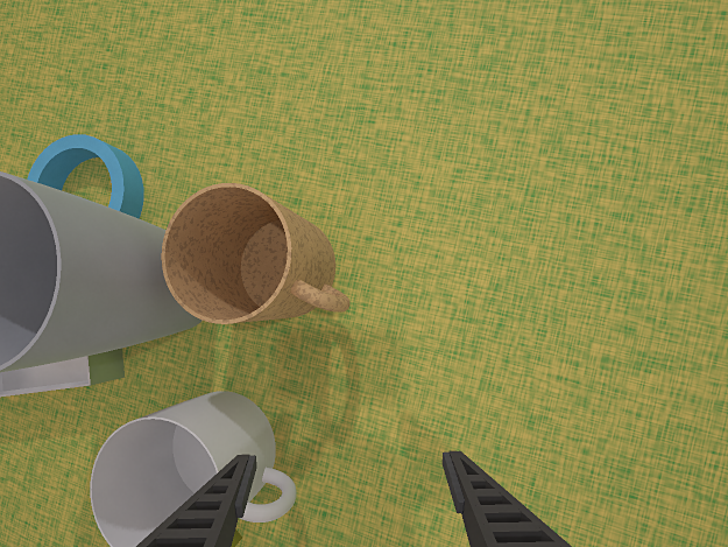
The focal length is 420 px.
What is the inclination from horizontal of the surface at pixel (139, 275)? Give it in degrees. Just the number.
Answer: 87
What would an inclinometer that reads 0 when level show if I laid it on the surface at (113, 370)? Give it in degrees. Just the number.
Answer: 90
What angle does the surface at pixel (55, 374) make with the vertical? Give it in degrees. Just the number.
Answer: 90
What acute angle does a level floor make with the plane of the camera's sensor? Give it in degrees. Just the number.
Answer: 11
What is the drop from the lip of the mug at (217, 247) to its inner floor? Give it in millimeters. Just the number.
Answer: 96
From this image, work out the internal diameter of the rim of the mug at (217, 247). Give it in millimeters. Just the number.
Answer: 77
